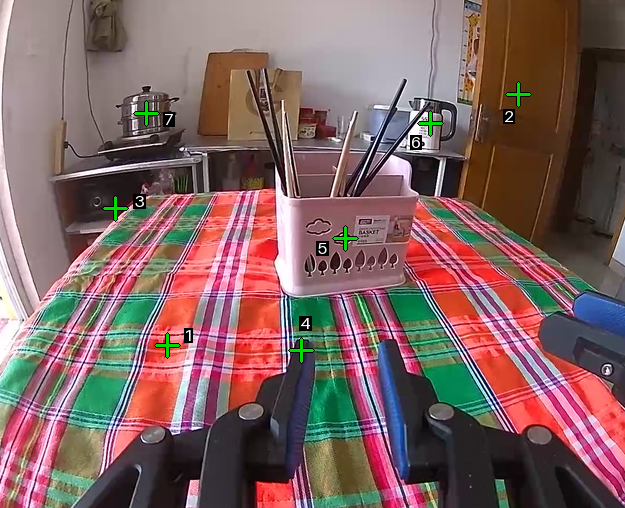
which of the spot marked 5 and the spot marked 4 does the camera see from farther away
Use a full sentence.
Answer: Of the spot marked 5 and the spot marked 4, the more remote from the camera is the spot marked 5.
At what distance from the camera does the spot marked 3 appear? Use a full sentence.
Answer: The spot marked 3 lies at roughly 1.30 m from the camera.
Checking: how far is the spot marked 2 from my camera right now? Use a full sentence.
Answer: The spot marked 2 is at a depth of 1.22 m.
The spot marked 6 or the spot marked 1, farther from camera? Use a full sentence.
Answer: Of the pair the spot marked 6 and the spot marked 1, the one farther out is the spot marked 6.
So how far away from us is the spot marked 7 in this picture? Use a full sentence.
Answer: From the lens, the spot marked 7 is about 1.19 m away.
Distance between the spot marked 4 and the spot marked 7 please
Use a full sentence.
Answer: The actual distance between the spot marked 4 and the spot marked 7 is close to 1.44 m.
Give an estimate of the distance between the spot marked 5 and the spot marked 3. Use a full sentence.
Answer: The 3D distance between the spot marked 5 and the spot marked 3 comes to 1.36 m.
